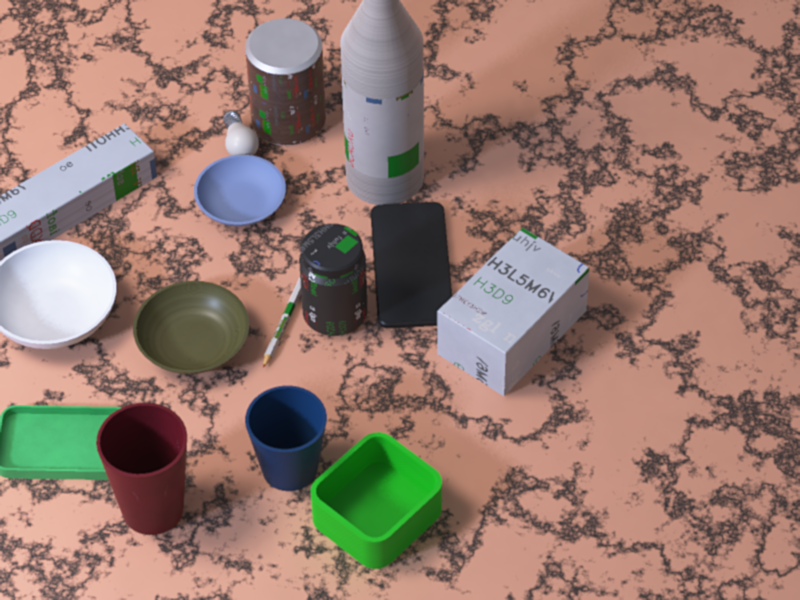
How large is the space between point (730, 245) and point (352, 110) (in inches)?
15.06

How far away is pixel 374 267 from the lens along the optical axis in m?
2.33

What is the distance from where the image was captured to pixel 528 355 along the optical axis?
2.24 meters

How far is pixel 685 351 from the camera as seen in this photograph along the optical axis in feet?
7.45

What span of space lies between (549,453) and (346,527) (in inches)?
8.28

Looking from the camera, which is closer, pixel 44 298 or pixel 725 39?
pixel 44 298

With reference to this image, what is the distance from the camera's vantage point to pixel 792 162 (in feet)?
7.91

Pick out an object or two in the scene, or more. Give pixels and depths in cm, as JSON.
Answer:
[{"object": "phone", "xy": [410, 263], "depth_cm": 232.7}, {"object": "pencil", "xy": [282, 323], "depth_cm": 228.5}]

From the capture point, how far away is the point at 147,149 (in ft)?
7.80

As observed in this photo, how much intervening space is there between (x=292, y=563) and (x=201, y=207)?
1.306 feet

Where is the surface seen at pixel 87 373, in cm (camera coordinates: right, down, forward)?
(-28.6, 6.7, 226.1)

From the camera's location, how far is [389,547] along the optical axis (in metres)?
2.11

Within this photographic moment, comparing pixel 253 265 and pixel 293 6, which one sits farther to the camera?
pixel 293 6

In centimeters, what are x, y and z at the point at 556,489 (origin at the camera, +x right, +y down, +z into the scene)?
(13.8, 16.7, 217.7)

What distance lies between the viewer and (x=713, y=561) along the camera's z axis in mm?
2129

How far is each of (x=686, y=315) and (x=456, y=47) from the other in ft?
1.33

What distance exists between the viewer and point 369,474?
7.169ft

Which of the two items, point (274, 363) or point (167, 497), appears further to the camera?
point (274, 363)
